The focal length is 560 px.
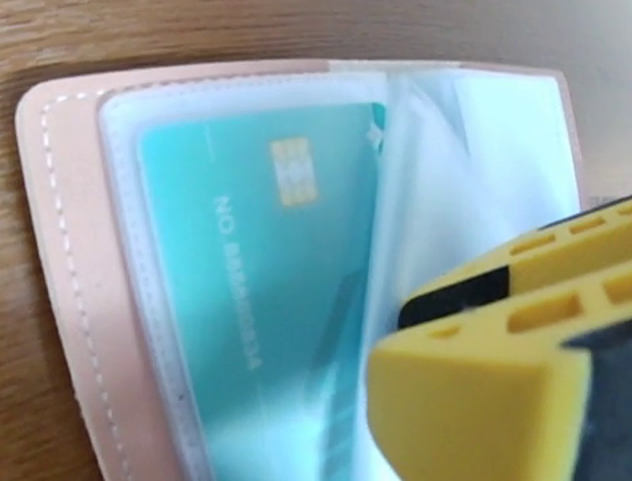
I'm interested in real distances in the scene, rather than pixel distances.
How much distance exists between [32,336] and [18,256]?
12 mm

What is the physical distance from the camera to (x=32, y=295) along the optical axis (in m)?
0.074

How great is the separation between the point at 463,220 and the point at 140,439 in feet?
0.267

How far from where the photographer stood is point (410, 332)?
76mm

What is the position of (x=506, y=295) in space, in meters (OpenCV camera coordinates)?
(0.032, 0.009, 0.091)

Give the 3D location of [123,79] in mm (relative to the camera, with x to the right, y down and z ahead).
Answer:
(-30, -26, 82)

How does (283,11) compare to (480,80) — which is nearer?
(283,11)

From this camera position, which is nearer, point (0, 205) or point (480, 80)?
point (0, 205)

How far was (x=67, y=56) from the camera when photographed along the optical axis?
0.078 meters

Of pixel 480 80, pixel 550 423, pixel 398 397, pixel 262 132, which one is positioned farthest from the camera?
pixel 480 80

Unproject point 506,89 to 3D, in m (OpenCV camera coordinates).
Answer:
(0.051, -0.041, 0.141)

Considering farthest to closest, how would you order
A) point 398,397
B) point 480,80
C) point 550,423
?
point 480,80 → point 398,397 → point 550,423

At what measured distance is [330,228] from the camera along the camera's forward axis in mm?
101

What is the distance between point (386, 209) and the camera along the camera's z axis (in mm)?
108

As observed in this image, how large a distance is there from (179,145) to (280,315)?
0.033m

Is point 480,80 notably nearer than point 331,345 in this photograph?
No

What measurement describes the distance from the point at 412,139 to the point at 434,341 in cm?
5.7

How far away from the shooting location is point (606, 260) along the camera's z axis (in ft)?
0.278

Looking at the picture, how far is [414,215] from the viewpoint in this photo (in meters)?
0.112

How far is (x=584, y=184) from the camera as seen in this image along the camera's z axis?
0.556 ft

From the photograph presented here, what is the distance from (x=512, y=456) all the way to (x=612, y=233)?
0.051 m

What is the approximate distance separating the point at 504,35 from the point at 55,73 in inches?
4.83

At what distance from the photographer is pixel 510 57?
0.148 meters
